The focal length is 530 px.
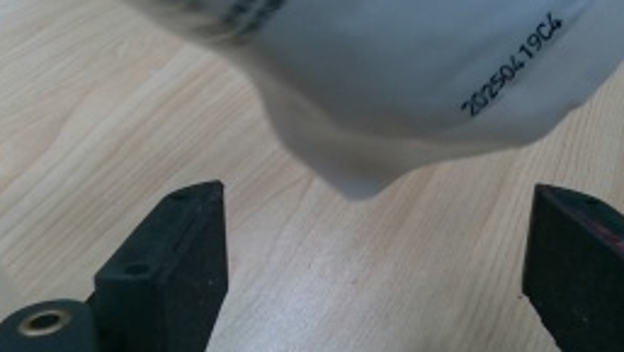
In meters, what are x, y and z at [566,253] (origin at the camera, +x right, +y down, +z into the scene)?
(0.044, 0.013, 0.089)

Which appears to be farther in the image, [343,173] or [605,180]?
[605,180]

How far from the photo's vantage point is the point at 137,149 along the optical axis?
221 mm

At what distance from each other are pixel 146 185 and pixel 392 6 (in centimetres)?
15.1

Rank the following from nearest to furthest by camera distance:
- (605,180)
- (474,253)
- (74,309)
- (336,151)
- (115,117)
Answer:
(74,309) → (336,151) → (474,253) → (605,180) → (115,117)

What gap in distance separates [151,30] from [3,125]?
0.362 feet

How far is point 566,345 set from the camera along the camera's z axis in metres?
0.089

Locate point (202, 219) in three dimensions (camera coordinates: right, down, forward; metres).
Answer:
(-0.018, 0.007, 0.089)

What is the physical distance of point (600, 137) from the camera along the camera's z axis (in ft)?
0.681

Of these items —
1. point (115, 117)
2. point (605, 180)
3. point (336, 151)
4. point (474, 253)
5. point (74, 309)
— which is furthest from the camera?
point (115, 117)

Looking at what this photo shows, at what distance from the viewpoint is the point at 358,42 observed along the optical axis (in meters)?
0.073

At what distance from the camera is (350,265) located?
0.536 feet

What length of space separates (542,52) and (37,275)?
0.160m

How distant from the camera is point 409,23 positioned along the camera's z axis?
2.88 inches

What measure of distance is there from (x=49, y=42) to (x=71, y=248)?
186mm

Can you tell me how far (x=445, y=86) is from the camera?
0.259 ft

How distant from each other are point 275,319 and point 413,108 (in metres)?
0.089

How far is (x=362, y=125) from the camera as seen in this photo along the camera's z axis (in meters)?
0.086

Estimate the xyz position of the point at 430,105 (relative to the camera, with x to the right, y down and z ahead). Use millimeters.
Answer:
(18, -11, 81)

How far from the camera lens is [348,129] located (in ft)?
0.294

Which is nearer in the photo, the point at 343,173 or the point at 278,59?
the point at 278,59

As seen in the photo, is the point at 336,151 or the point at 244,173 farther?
the point at 244,173

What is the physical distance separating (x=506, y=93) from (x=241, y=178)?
13.3cm
